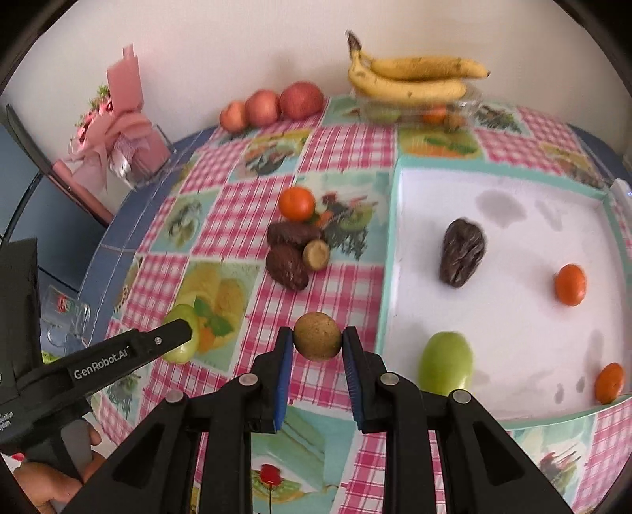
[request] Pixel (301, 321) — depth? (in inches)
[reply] 4.8 in
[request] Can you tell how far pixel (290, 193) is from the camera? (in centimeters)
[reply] 24.2 cm
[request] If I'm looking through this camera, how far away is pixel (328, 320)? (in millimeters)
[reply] 121 mm
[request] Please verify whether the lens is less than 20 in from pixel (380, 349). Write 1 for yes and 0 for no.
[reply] 1
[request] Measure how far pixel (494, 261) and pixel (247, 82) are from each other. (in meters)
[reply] 0.564 m
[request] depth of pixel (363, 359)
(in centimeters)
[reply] 9.2 cm
